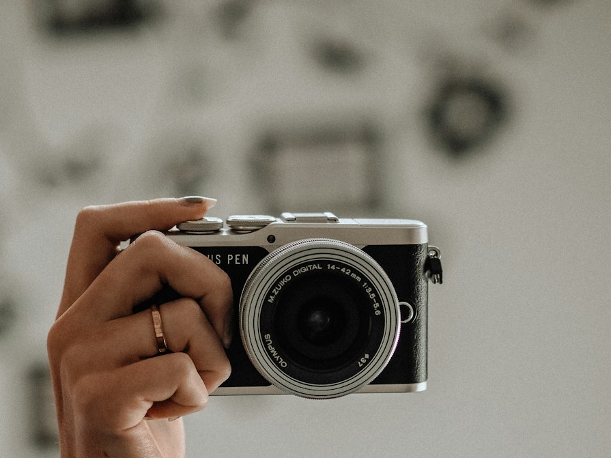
A string stretched from pixel <330, 386> to pixel <347, 315> would measure 1 in.
A string stretched from pixel <598, 151> to the camera lens seen at <320, 317> would measure 8 in.
A string stretched from the olympus pen camera seen at <321, 300> to pixel <394, 404> would measure 6 in.
From the viewpoint of this photo, pixel <394, 404> is 19 in away.
Of pixel <347, 315> and pixel <598, 151>, the one in front from the camera's view is pixel <347, 315>.
The camera lens seen at <320, 317> has a depth from the camera of 14 in.
Looking through the camera, the olympus pen camera seen at <321, 300> is about 14 in away.
